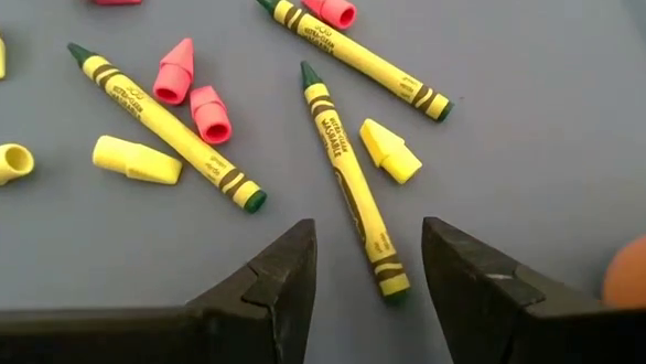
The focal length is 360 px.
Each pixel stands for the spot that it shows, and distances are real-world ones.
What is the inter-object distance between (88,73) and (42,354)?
0.120 metres

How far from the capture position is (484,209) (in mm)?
128

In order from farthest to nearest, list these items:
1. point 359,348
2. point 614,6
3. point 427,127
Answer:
point 614,6
point 427,127
point 359,348

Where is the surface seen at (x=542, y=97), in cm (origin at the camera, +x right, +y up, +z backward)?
(9.3, 3.5, -14.7)

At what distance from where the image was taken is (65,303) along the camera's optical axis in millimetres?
107

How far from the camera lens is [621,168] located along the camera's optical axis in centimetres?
13.8

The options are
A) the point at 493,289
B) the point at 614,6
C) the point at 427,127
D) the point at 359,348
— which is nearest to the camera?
the point at 493,289

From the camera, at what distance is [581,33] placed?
0.532 ft

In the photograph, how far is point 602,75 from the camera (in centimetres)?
15.4

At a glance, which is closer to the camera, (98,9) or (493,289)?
(493,289)

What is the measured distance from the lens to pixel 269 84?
139mm

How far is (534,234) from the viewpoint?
12.6 centimetres

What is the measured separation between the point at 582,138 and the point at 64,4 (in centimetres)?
21.4

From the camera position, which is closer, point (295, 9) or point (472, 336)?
point (472, 336)

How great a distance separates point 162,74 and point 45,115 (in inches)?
1.69

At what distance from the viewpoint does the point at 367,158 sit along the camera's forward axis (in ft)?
0.430

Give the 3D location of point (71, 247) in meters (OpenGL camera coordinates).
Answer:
(-0.077, -0.020, -0.112)

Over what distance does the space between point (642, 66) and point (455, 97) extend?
3.75 inches

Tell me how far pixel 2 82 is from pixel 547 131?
205mm

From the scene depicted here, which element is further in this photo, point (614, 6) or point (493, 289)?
point (614, 6)

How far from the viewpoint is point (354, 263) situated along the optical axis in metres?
0.117

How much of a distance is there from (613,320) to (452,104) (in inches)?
4.23

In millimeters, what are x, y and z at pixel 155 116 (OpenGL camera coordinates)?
(-56, 22, -122)
